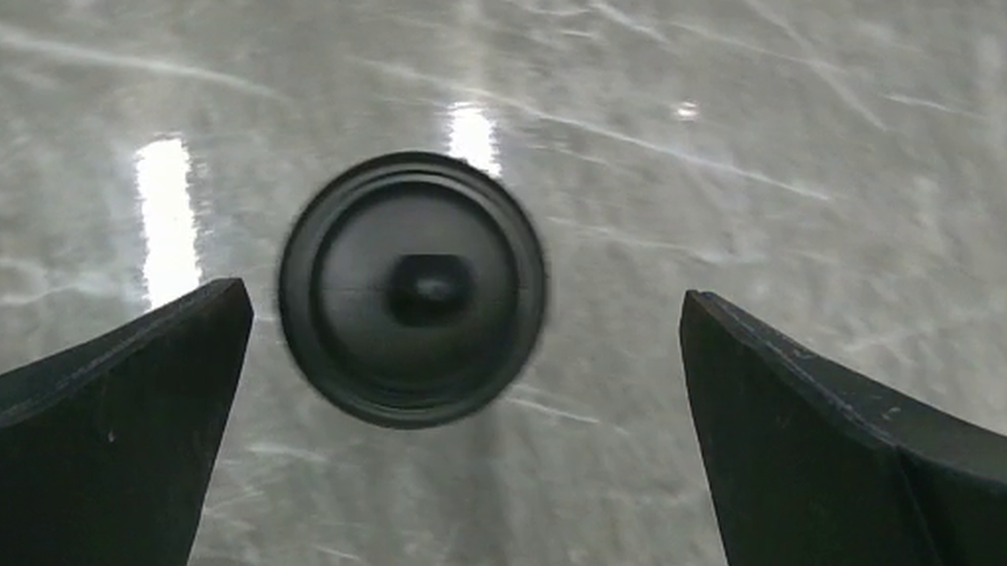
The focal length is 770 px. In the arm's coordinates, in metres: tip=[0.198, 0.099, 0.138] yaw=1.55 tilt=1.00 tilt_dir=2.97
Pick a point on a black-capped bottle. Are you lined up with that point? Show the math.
Black-capped bottle: pixel (412, 288)
Spot straight below the gripper: (463, 303)
Error right in the picture ≈ -0.009 m
Error up in the picture ≈ 0.003 m
Picture right, in the arm's axes = (cos(yaw), sin(yaw)) = (cos(1.55), sin(1.55)) = (0.021, 1.000)
Picture up, in the arm's axes = (-sin(yaw), cos(yaw)) = (-1.000, 0.021)
Move = error right · picture right + error up · picture up = -0.009 · (0.021, 1.000) + 0.003 · (-1.000, 0.021) = (-0.003, -0.009) m
New position = tip + move = (0.198, 0.099) + (-0.003, -0.009) = (0.195, 0.090) m
Distance to move = √((-0.003)² + (-0.009)²) = 0.009 m
Lined up (within 0.02 m)? 0.009 < 0.02, so yes
